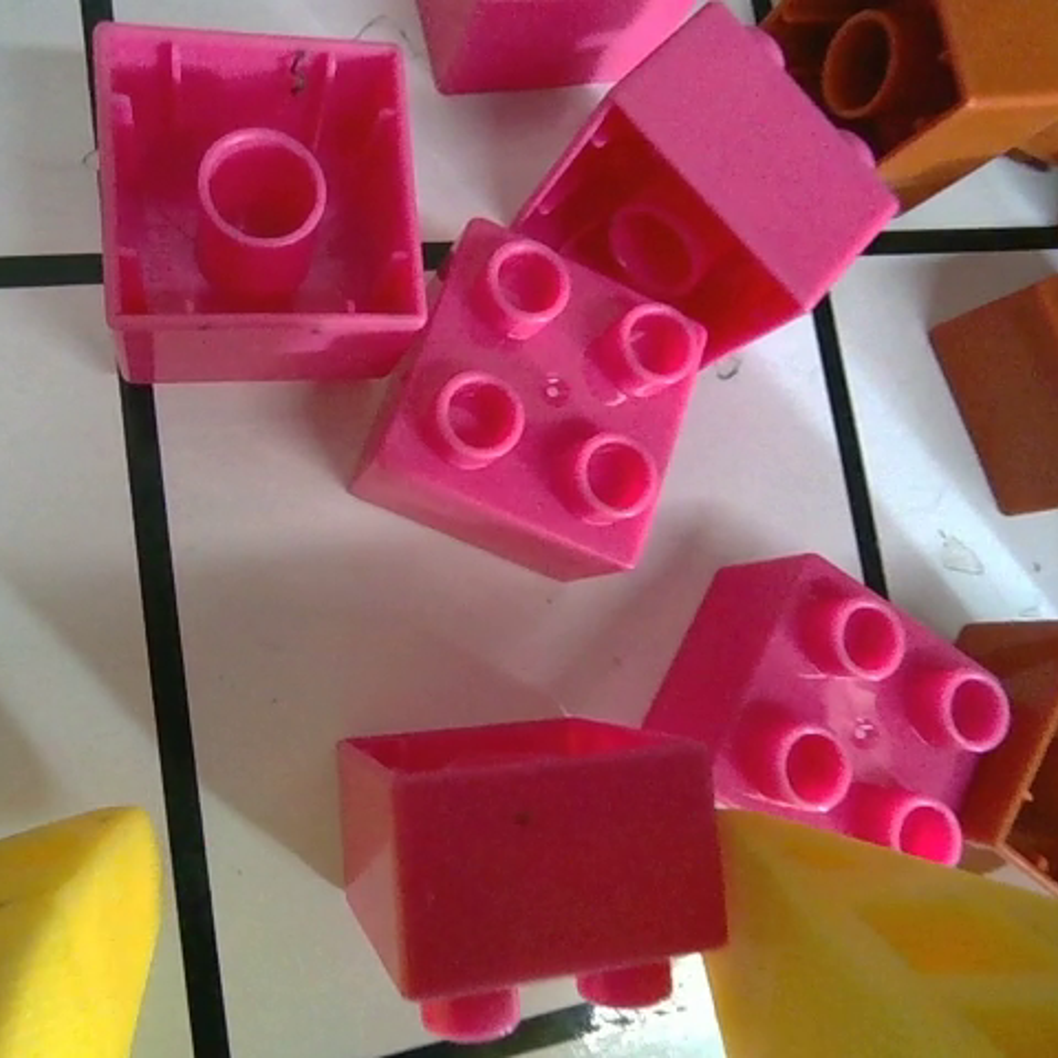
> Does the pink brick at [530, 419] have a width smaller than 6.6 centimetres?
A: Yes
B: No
A
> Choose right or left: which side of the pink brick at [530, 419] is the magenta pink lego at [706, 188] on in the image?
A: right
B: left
A
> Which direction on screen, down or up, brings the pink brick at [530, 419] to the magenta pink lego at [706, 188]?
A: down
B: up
B
